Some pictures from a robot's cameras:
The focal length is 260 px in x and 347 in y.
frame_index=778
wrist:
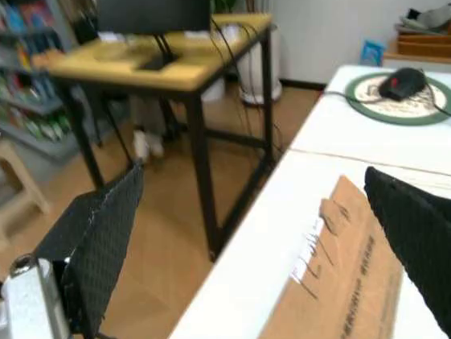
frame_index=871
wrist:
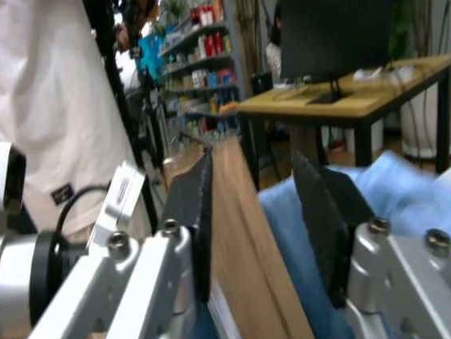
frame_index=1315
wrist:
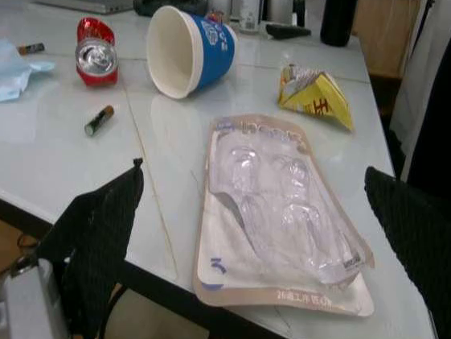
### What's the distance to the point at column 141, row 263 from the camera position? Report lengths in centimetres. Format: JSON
{"result_cm": 16.8}

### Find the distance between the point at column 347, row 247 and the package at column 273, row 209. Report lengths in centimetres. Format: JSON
{"result_cm": 5.3}

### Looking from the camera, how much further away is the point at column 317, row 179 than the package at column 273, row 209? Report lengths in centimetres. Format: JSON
{"result_cm": 3.2}

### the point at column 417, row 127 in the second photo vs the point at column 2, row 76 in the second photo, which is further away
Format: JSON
{"result": "point at column 417, row 127 in the second photo"}

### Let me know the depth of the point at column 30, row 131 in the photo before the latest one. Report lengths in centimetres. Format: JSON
{"result_cm": 60.1}

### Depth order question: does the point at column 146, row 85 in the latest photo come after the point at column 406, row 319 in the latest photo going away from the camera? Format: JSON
{"result": true}

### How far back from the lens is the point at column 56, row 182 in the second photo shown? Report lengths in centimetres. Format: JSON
{"result_cm": 63.8}

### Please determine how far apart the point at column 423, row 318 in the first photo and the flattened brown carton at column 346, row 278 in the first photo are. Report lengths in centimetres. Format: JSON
{"result_cm": 9.5}

